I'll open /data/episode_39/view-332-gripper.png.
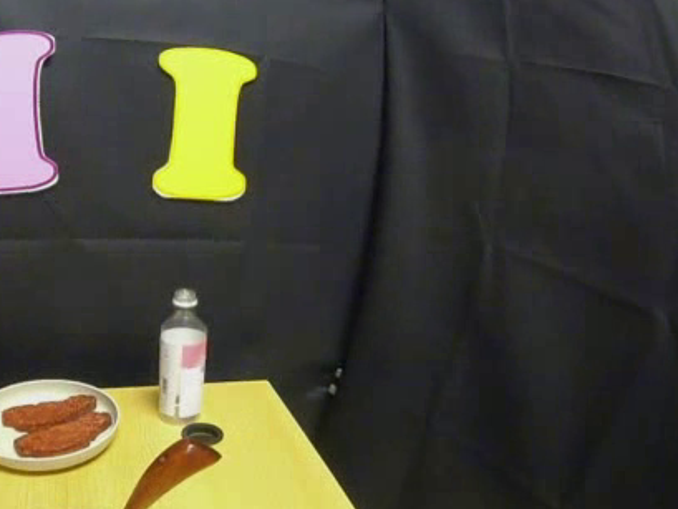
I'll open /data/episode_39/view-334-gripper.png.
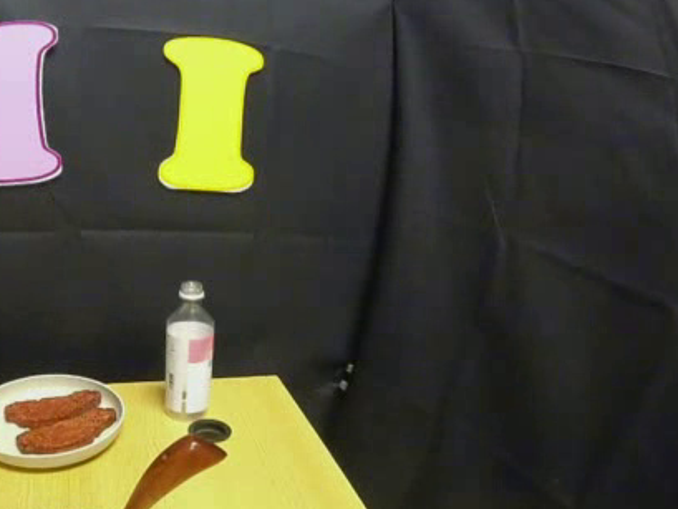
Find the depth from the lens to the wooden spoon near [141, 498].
290 millimeters
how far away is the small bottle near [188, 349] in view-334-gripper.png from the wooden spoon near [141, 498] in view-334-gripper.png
333 millimeters
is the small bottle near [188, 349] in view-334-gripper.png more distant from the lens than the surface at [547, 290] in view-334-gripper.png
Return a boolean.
false
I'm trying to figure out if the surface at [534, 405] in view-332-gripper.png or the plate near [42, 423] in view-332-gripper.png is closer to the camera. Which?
the plate near [42, 423] in view-332-gripper.png
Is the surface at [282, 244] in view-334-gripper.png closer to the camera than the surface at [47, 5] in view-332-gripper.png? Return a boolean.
false
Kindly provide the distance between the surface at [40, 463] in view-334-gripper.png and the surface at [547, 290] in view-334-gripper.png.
730 millimeters
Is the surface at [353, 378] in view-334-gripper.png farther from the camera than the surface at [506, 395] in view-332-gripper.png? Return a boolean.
true
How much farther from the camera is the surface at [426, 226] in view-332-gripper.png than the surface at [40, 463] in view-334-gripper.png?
477 millimeters
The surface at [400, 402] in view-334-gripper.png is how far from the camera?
947 millimeters
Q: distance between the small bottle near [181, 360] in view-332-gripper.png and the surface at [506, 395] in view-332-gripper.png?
506 millimeters
